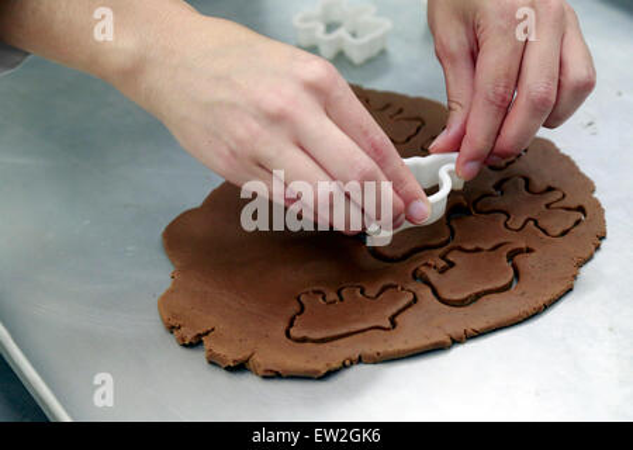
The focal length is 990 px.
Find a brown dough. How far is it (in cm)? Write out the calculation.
Position in the image: (391, 281)
Endpoints: (163, 315), (602, 214)
Size in the image = sqrt((602 - 163)^2 + (315 - 214)^2) = 450 px
Physical size ≈ 23.8 cm
Depth = focal length * physical size / size in the image = 990 * 23.8 / 450 = 52.4 cm
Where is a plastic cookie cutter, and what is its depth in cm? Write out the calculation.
Position in the image: (426, 179)
Endpoints: (379, 245), (457, 153)
Size in the image = sqrt((457 - 379)^2 + (245 - 153)^2) = 121 px
Physical size ≈ 6.6 cm
Depth = focal length * physical size / size in the image = 990 * 6.6 / 121 = 54.0 cm
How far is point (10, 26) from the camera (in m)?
0.541
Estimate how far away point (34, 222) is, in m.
0.590
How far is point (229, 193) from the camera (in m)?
0.578
